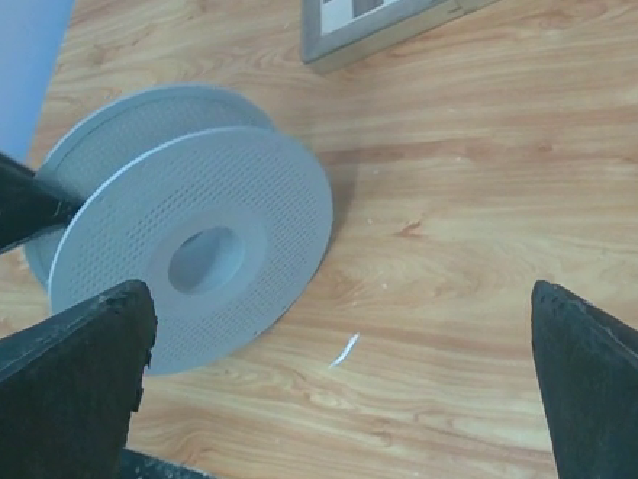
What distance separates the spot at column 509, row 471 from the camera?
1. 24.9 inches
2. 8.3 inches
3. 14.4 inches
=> 3.
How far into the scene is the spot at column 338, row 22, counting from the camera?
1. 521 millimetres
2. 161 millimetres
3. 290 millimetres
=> 1.
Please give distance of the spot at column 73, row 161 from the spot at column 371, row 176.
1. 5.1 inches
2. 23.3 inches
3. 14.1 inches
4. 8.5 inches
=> 4.
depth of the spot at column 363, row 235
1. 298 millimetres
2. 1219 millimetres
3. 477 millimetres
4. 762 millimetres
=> 3.
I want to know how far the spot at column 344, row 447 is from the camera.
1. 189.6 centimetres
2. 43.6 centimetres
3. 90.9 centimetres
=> 2.
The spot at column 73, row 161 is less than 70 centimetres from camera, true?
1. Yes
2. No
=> 1.
